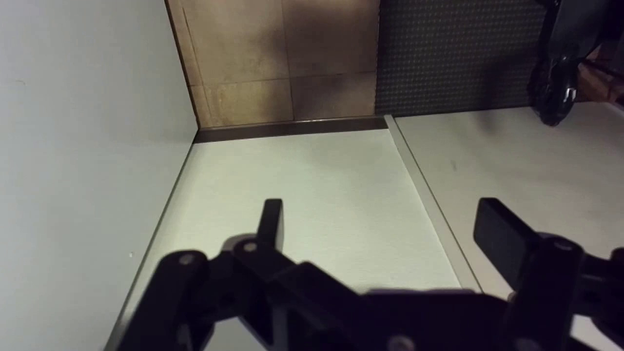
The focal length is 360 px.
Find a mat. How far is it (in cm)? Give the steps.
Pixel: (454, 64)
Opposite edges: (378, 58), (536, 58)
Size in the image = 536 - 378 = 158 px
True size ≈ 64.9 cm
Depth = focal length · true size / size in the image = 360 · 64.9 / 158 = 147.9 cm
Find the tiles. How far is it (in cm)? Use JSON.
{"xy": [233, 43], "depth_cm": 131.9}
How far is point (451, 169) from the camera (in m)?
1.241
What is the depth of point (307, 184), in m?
1.195
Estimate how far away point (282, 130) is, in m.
1.476
